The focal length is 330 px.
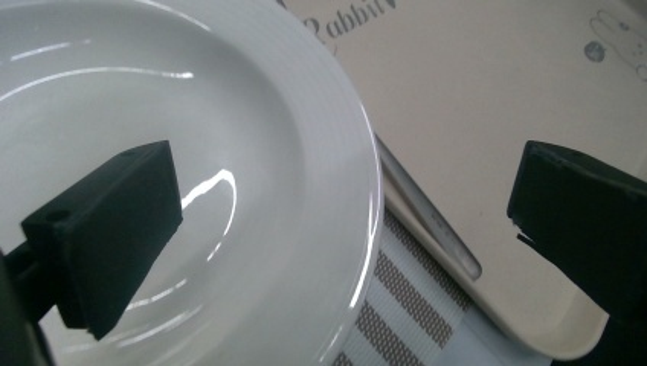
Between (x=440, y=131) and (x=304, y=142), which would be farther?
(x=440, y=131)

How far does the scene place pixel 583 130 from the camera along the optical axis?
23.8 cm

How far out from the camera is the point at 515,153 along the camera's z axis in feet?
0.690

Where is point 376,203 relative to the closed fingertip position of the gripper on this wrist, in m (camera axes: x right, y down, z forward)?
(0.017, 0.013, 0.027)

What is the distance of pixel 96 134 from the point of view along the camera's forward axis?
0.141 meters

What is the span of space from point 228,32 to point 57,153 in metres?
0.089

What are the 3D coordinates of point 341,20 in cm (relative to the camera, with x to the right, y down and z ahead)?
(1.1, -10.7, 21.6)

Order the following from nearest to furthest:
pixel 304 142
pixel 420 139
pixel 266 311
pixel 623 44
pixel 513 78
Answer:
1. pixel 266 311
2. pixel 304 142
3. pixel 420 139
4. pixel 513 78
5. pixel 623 44

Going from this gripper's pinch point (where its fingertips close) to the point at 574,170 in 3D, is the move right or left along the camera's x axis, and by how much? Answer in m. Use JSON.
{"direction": "right", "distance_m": 0.049}

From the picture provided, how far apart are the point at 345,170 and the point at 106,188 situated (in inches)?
3.65

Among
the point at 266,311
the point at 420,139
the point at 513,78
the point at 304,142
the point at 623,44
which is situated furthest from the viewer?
the point at 623,44

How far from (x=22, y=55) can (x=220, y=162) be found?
9.0 cm

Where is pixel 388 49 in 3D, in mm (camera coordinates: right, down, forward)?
(42, -88, 217)

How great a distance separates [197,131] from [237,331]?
0.295 feet

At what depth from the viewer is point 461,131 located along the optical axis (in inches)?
8.08

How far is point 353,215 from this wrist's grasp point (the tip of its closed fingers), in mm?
31

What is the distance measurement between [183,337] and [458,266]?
124 millimetres

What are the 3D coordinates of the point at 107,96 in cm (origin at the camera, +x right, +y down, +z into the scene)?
(-9.7, -3.9, 14.7)

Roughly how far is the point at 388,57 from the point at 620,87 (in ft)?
0.700

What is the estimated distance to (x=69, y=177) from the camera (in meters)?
0.131

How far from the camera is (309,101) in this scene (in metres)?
0.150

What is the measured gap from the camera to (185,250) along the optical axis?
133 mm

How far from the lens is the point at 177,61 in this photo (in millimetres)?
158

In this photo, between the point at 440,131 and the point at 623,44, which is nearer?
the point at 440,131

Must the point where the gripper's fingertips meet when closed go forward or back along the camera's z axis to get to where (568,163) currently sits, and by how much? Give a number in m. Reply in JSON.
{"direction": "back", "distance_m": 0.036}

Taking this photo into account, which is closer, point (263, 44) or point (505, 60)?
point (263, 44)

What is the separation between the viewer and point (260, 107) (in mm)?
156
